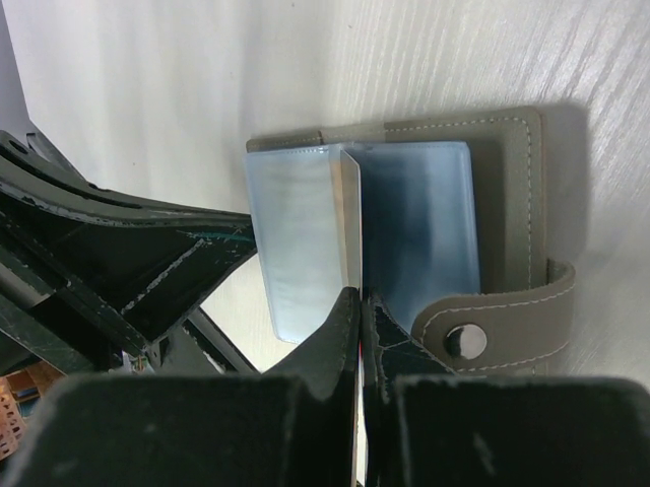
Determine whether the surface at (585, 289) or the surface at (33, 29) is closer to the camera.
the surface at (585, 289)

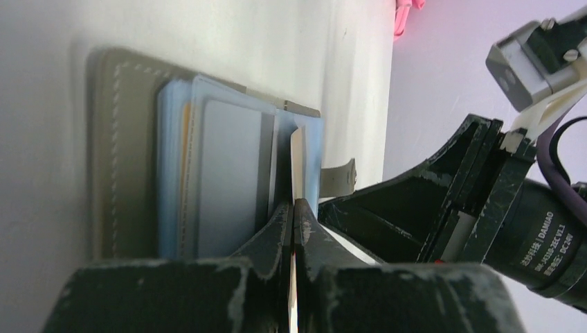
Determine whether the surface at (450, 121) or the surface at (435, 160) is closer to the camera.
the surface at (435, 160)

